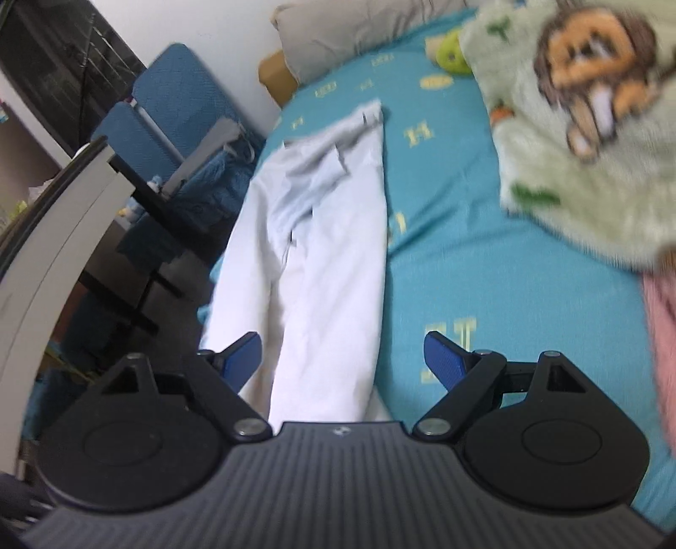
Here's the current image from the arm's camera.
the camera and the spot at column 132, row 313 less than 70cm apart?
No.
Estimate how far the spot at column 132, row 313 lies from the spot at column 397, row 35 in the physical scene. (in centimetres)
164.3
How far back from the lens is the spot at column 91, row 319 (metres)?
1.115
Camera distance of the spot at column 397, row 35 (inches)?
32.4
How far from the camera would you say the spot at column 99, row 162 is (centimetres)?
61.5
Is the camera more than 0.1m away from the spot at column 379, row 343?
Yes.
